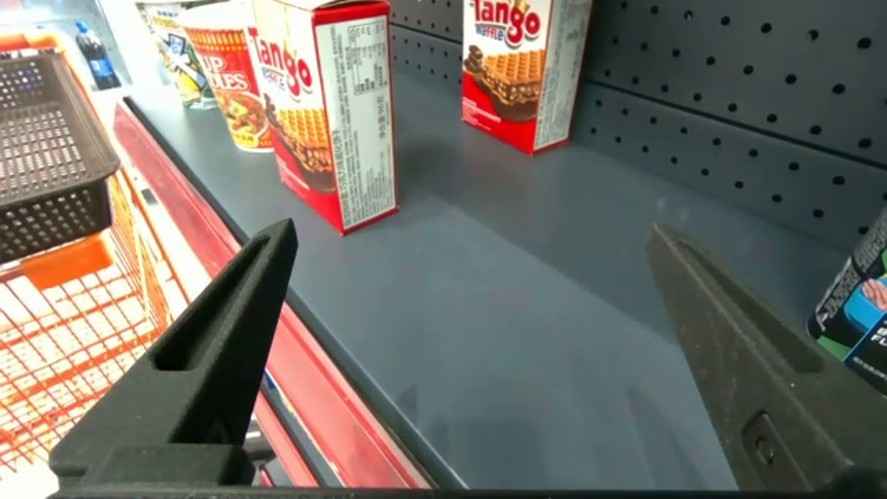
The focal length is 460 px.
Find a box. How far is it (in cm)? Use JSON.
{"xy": [524, 33], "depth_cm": 32.2}
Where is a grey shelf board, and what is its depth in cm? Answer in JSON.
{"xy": [478, 305], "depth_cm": 24.0}
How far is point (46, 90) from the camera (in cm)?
68.3
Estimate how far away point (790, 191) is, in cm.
28.6
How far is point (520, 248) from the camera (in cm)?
27.5
